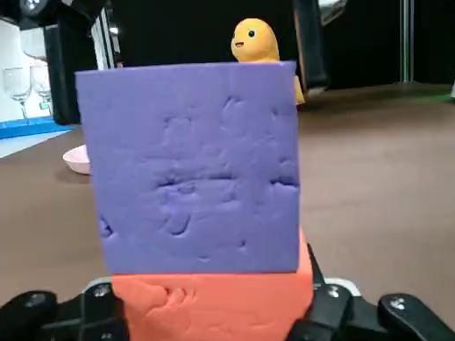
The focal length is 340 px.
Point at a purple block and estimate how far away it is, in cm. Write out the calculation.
Location: (191, 144)
Opposite edges: (185, 64), (194, 272)
Size in the image = √((194 − 185)² + (272 − 64)²) = 208 px
Physical size ≈ 5.9 cm
Distance = focal length × physical size / size in the image = 340 × 5.9 / 208 = 9.6 cm
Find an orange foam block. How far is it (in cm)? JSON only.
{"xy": [174, 311], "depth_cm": 10.2}
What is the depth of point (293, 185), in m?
0.095
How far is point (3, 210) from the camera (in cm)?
35.1
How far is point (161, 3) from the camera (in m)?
1.266
